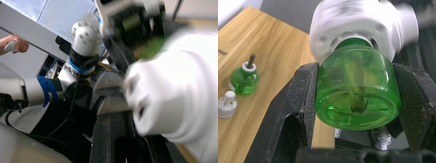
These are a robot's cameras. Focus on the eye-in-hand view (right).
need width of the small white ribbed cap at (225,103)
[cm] 2.1 cm.
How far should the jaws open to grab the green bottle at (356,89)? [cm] 3.7 cm.
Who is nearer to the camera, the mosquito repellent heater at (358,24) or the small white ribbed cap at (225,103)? The mosquito repellent heater.
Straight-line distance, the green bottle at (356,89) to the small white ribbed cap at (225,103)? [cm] 19.0 cm.
